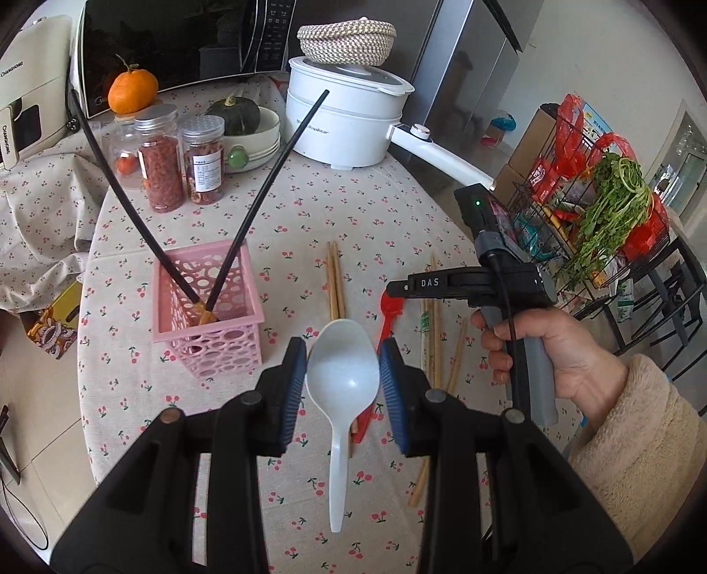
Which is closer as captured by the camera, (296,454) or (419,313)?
(296,454)

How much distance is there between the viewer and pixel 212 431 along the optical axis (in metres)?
0.068

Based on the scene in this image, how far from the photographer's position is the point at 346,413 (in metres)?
0.130

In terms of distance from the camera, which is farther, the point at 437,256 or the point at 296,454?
the point at 437,256

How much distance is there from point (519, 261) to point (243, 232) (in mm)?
217

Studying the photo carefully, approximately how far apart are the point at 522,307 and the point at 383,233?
252 mm

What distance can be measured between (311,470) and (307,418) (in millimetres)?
50

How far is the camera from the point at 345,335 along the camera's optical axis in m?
0.146

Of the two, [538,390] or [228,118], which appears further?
[228,118]

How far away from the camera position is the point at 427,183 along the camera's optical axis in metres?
0.923

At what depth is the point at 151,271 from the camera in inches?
10.54

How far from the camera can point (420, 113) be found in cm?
53.8

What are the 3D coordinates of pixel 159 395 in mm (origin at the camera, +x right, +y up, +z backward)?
(-170, -111, -195)

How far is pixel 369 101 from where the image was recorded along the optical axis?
1.191 feet

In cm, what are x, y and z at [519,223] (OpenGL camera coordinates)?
(38.8, 11.9, -49.2)

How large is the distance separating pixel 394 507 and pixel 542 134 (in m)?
1.183

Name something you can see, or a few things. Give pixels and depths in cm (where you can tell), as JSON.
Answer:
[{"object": "white electric pot", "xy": [345, 128], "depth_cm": 40.4}, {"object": "white plastic spoon", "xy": [343, 375], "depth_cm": 13.9}, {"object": "pink perforated basket", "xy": [177, 329]}]

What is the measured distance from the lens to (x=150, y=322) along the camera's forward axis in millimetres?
235
